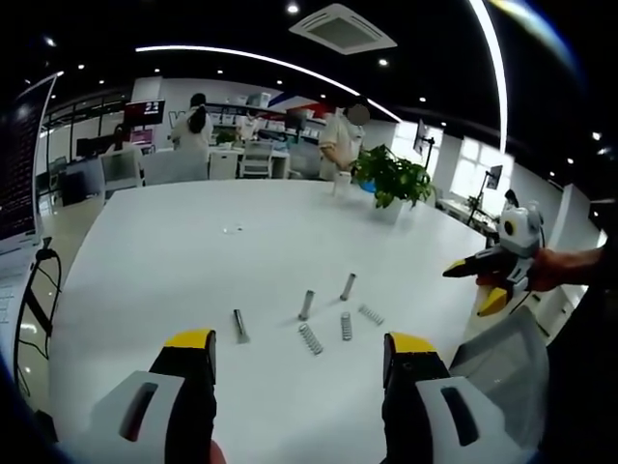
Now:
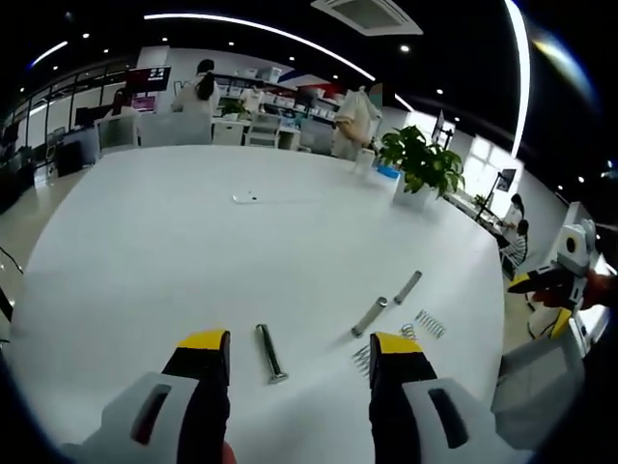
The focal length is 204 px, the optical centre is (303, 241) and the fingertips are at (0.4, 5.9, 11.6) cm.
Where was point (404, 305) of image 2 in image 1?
[348, 301]
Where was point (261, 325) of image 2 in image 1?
[235, 309]
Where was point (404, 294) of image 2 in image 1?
[347, 292]
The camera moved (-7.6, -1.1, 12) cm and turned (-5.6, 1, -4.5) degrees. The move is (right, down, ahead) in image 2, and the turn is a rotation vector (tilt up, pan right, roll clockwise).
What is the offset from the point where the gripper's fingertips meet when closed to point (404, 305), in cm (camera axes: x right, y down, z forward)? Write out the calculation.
Same point in image 1: (348, 301)
Lens distortion: too large to triangulate
Depth by eye ≈ 27.0 cm
Right of the camera ≈ 15.1 cm
Down from the camera ≈ 9.8 cm
From the fingertips = (right, down, depth) − fingertips = (15.1, 9.8, 27.0) − (0.4, 5.9, 11.6) = (14.7, 3.9, 15.4) cm
Between the fingers? no
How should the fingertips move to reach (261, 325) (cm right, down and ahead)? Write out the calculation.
Same point in image 1: (235, 309)
Lens distortion: too large to triangulate
Depth by eye ≈ 18.2 cm
Right of the camera ≈ -4.1 cm
Down from the camera ≈ 8.1 cm
From the fingertips = (right, down, depth) − fingertips = (-4.1, 8.1, 18.2) − (0.4, 5.9, 11.6) = (-4.5, 2.2, 6.6) cm
Between the fingers? no
